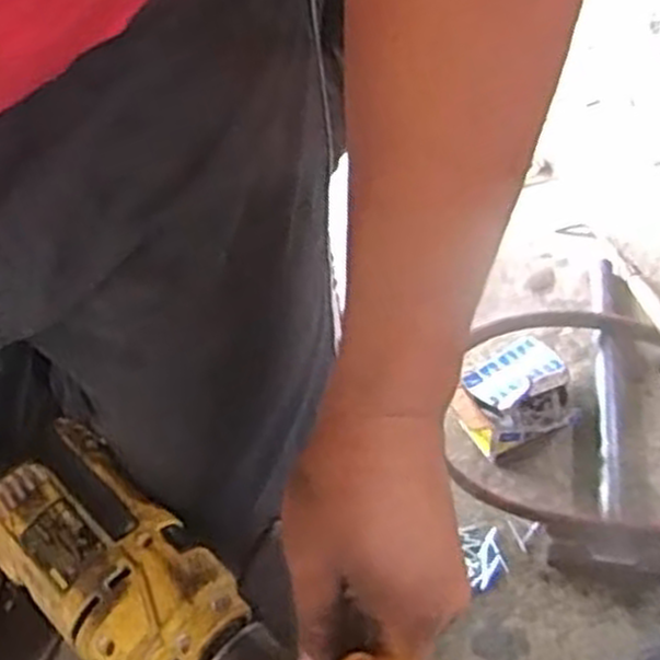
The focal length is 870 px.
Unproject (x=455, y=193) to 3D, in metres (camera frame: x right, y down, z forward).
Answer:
(0.048, -0.053, 0.331)

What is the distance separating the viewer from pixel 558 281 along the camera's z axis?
1.292m

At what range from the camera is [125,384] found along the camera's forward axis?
18.25 inches

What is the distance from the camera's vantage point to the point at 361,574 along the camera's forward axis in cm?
36.4

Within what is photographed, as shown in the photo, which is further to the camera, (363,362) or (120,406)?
(120,406)

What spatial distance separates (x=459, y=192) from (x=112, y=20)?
161 mm

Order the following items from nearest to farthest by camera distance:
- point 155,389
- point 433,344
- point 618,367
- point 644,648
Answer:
point 433,344
point 155,389
point 644,648
point 618,367

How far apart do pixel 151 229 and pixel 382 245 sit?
0.398 feet

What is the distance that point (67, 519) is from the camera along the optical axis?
0.495 metres

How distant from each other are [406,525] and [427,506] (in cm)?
1.4

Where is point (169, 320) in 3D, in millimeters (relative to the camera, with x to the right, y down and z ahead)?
(-79, -5, 433)

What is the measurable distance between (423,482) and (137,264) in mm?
169

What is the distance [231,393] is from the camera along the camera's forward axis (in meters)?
0.462

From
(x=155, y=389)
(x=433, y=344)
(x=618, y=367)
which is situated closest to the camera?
(x=433, y=344)

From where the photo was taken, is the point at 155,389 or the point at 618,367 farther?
the point at 618,367

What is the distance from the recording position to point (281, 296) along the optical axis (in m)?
0.467

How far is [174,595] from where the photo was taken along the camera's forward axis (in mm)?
466

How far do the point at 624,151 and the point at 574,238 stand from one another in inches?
9.34

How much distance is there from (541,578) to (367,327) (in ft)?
2.421

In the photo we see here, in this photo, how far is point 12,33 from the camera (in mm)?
310

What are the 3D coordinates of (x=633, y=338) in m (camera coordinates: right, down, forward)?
(0.414, 0.011, 1.183)

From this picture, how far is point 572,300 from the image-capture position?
1253 millimetres

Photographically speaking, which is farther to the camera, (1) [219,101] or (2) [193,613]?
(2) [193,613]
